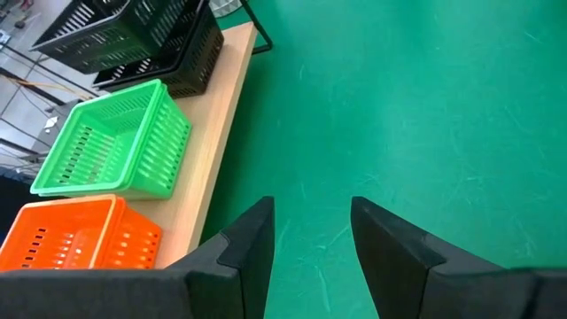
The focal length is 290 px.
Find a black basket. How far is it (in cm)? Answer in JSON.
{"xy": [104, 34], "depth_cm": 27.2}
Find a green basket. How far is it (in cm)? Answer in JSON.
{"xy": [117, 151], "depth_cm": 35.6}
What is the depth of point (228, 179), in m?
0.330
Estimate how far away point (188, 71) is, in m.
0.316
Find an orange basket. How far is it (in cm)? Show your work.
Position in the image: (81, 233)
Endpoints: (8, 233), (161, 231)
Size in the image = √((161 - 8)² + (233 - 231)²) = 153 px
Real size ≈ 15.2 cm
Depth = focal length × real size / size in the image = 290 × 15.2 / 153 = 28.8 cm
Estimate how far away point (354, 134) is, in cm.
28.1
